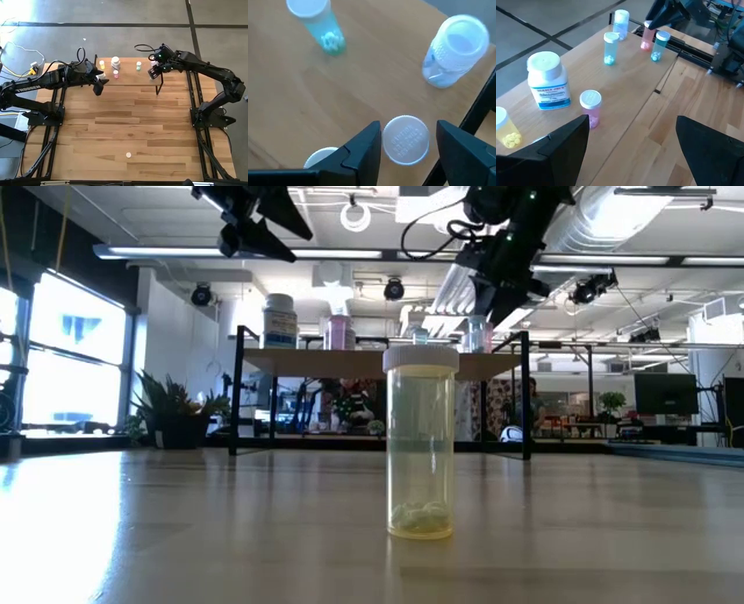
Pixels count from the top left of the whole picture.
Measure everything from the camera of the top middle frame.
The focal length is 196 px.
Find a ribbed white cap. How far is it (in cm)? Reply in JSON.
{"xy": [456, 46], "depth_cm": 11.6}
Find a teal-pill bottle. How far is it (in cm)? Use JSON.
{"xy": [316, 16], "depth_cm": 12.3}
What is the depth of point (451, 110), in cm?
16.8
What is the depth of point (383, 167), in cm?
15.8
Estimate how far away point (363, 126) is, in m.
0.165
